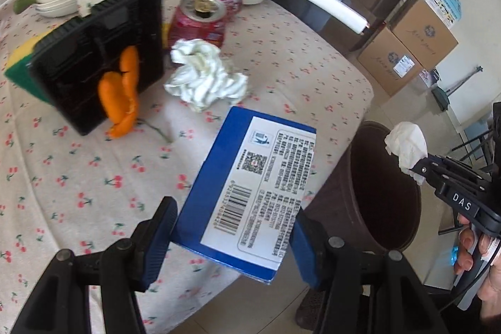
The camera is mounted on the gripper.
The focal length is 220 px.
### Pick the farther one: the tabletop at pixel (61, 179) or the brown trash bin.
Probably the brown trash bin.

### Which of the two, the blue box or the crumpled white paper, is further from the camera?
The crumpled white paper, I'd say.

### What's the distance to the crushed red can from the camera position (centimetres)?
Close to 17.9cm.

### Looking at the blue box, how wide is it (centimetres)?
I'd estimate 5.7cm.

